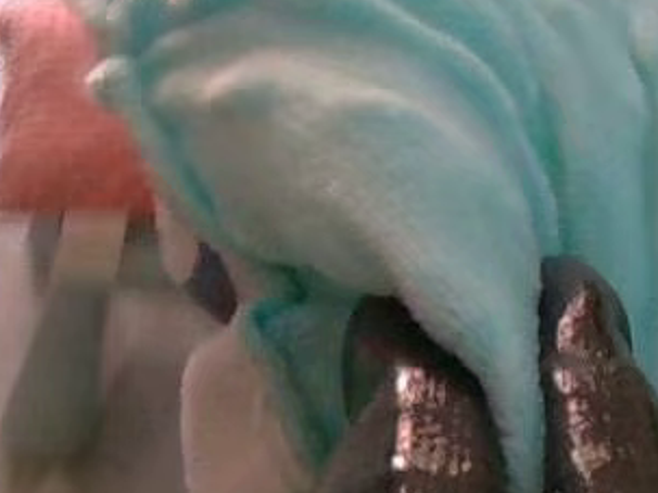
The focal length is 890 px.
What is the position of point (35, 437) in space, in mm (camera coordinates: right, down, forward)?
(-293, 193, 912)

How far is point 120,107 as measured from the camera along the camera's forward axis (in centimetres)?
12.7

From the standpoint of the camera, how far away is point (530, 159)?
101 millimetres

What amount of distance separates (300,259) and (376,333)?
0.071 ft

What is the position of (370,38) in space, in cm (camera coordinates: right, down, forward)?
(0.5, -2.5, 10.7)

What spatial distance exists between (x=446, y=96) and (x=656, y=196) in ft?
0.131

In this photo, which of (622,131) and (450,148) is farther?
(622,131)

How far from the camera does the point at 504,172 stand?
3.66 inches

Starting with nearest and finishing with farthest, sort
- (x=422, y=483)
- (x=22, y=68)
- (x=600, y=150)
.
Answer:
(x=422, y=483) → (x=600, y=150) → (x=22, y=68)

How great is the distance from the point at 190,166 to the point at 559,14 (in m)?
0.063

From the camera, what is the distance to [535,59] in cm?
12.3

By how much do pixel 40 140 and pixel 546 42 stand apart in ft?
2.159

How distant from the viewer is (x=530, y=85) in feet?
0.384

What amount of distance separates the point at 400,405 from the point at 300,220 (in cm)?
3.1

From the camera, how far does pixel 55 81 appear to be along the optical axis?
2.517ft

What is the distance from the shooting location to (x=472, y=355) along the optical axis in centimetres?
7.1

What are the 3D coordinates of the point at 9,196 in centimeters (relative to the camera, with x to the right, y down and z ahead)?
(-24.3, -3.8, 70.2)

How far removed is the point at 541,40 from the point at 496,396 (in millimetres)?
73

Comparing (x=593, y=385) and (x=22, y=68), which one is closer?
(x=593, y=385)

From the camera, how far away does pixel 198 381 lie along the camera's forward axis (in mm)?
129

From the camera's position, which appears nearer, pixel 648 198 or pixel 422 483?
pixel 422 483

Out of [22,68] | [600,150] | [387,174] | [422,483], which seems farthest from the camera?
[22,68]

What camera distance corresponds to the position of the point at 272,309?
0.351ft
